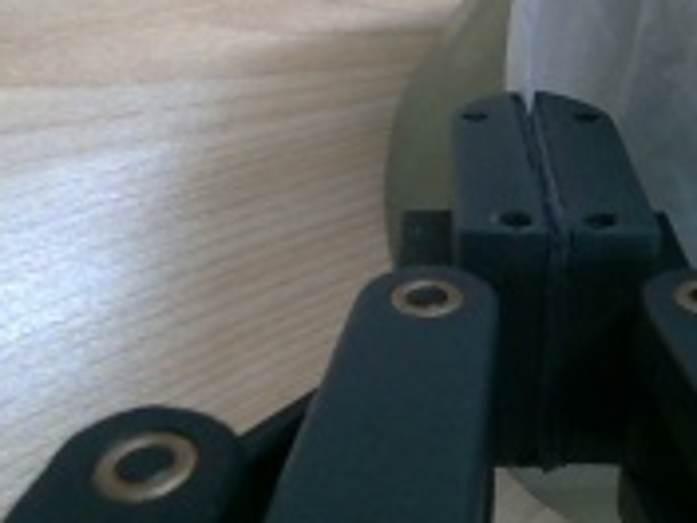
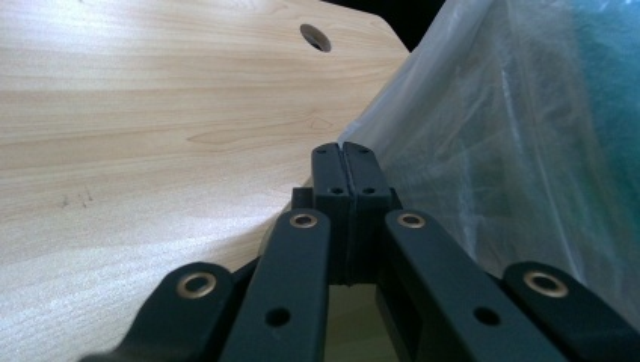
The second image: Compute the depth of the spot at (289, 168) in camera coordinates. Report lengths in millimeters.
About 277 mm.
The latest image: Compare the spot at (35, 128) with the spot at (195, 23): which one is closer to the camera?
The spot at (35, 128).
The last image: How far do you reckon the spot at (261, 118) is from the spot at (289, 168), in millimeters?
About 52 mm.
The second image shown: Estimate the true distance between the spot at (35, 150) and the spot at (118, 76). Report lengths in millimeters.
About 79 mm.
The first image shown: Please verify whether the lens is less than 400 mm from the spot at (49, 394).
Yes.
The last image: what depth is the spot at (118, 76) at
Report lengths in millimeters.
About 229 mm.
